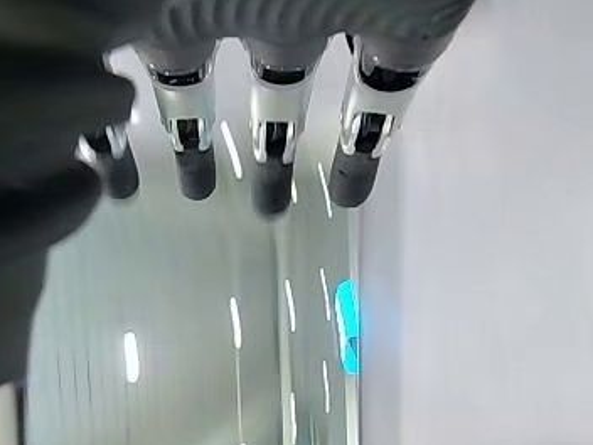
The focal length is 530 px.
How much more distant from the viewpoint is the surface at [312, 282] than the surface at [9, 439]?
Answer:
546mm.
what is the distance from camera to the surface at [590, 267] minus the distance to the surface at [405, 63]
Answer:
393mm.
Depth estimate for the surface at [583, 31], please.
Answer:
546mm.
How far back from the lens is the surface at [511, 68]?
Answer:
563mm.
What's the distance between the surface at [583, 31] and the surface at [411, 277]?
Answer:
260mm.
